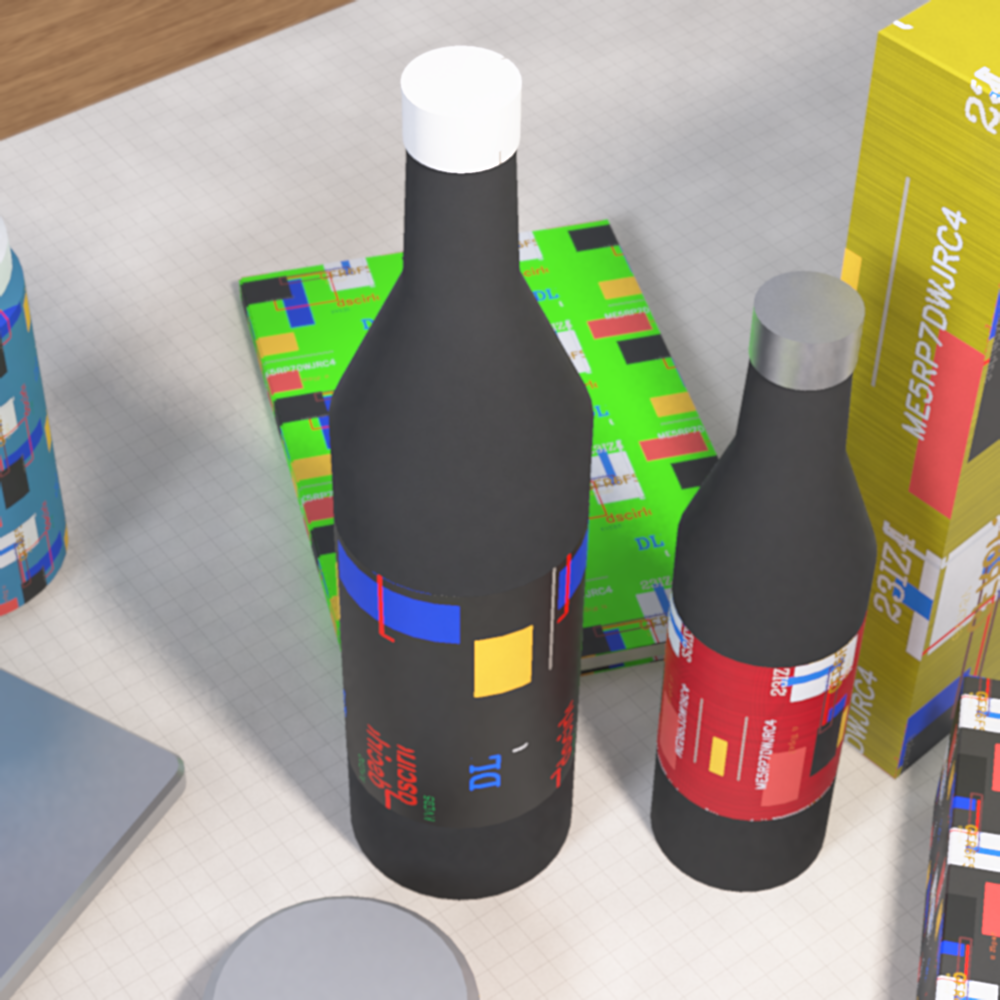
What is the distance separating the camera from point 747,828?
0.76 meters

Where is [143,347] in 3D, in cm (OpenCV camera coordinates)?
(-14.6, -6.2, 97.2)

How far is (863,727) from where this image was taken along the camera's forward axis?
81.9cm

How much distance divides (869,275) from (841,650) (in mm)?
112

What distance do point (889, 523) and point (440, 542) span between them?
166mm

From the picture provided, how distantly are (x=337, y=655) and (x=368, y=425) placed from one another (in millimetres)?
219

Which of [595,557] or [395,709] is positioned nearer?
[395,709]

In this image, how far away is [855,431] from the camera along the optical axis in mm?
741

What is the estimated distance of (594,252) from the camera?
1001mm

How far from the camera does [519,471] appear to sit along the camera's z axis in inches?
25.62

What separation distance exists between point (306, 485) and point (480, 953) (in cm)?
21.3

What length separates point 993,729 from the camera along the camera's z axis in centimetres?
74.9

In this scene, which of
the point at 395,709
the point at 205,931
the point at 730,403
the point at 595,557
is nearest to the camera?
the point at 395,709

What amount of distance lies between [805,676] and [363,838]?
0.556 ft

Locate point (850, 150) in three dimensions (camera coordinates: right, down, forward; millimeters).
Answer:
(158, -157, 1070)

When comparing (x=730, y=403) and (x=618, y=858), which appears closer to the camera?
(x=618, y=858)

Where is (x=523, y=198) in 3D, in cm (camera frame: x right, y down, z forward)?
(1.0, -13.2, 104.3)

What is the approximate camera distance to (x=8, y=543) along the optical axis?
0.84 m

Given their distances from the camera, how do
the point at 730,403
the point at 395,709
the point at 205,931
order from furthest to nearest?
1. the point at 730,403
2. the point at 205,931
3. the point at 395,709

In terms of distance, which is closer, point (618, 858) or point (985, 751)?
point (985, 751)

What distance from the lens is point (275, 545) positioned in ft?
2.94

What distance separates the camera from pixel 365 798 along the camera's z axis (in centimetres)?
77.1

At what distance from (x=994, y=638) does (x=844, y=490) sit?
0.16m
